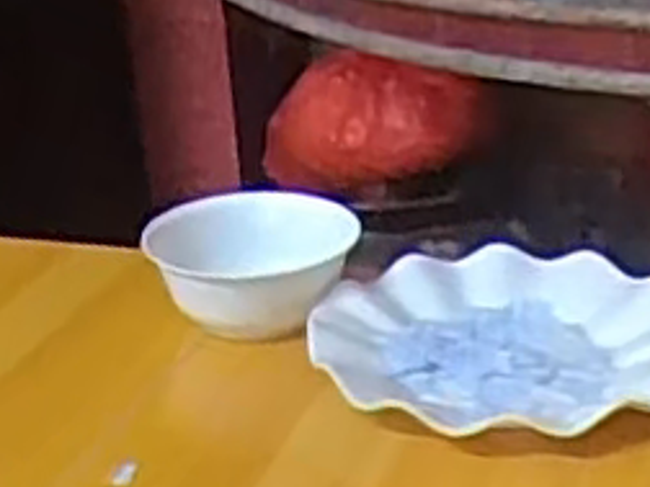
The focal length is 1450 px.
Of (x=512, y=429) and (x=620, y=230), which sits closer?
(x=512, y=429)

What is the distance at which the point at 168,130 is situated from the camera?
1.51m

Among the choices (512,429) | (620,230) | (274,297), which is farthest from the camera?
(620,230)

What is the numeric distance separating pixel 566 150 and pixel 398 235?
0.619ft

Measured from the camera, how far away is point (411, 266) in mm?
795

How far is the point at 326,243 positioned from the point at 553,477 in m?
0.21

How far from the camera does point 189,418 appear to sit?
80.5 centimetres

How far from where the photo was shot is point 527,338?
75.0 cm

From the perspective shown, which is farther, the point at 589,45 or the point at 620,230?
the point at 620,230

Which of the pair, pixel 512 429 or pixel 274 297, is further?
pixel 274 297

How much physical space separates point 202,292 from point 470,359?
0.467ft

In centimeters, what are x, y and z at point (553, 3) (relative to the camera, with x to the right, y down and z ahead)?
(16.9, -17.8, 108.8)

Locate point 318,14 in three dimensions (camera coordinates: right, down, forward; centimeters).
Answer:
(-0.5, -19.7, 124.7)

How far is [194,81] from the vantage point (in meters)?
1.51

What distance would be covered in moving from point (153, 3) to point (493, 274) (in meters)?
0.76

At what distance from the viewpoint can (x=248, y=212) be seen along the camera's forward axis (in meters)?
0.81

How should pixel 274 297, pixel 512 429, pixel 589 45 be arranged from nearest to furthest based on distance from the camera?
1. pixel 512 429
2. pixel 274 297
3. pixel 589 45

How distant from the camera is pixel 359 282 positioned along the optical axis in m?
0.77

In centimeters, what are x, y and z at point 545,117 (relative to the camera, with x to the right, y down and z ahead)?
(20.2, -11.7, 135.5)

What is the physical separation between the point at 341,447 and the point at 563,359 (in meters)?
0.12

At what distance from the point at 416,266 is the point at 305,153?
2.037 ft

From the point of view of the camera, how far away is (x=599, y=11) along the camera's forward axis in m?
1.05

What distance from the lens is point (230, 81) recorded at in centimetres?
154.8
